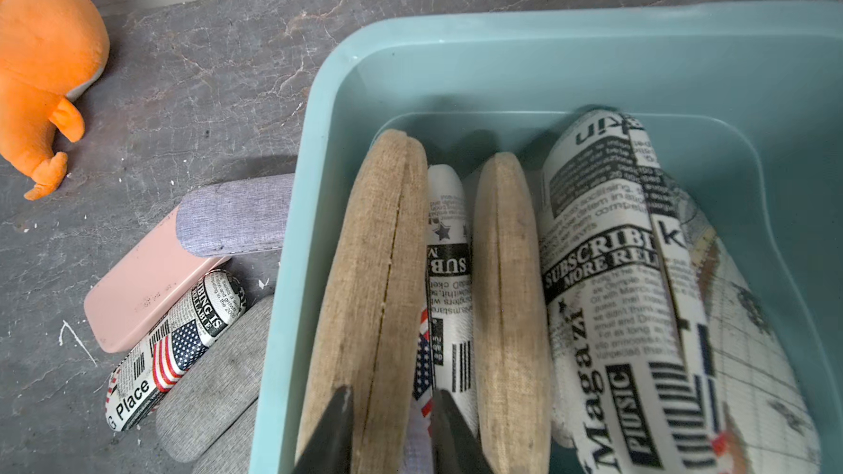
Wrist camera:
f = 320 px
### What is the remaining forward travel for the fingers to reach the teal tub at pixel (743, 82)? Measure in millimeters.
About 85 millimeters along the axis.

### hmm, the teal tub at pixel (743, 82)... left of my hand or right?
It's right for the teal tub at pixel (743, 82).

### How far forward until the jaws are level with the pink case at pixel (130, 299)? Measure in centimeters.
18.1 centimeters more.

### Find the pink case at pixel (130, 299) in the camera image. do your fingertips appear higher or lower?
In the camera image, the fingertips appear lower than the pink case at pixel (130, 299).

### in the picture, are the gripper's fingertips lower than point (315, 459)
No.

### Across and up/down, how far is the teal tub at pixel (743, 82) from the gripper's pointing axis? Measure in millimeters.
Go 147 millimeters right and 77 millimeters up.

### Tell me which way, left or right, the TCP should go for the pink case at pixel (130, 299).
For the pink case at pixel (130, 299), it's left.

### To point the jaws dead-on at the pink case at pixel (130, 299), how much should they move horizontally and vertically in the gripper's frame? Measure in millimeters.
Shift 260 millimeters left and 114 millimeters down.

